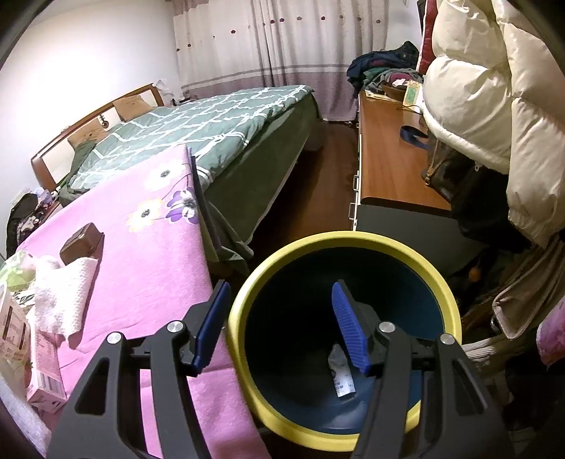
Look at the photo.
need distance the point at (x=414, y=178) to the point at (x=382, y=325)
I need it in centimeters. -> 60.1 cm
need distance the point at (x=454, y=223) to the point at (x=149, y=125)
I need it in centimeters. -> 243.1 cm
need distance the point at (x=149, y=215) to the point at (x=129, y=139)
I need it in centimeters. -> 194.6 cm
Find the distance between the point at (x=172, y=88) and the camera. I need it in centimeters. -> 245.5 cm
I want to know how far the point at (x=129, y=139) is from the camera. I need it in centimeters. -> 151.7 cm
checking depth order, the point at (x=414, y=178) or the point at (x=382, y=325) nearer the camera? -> The point at (x=382, y=325)
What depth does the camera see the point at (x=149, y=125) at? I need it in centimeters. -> 172.0 cm
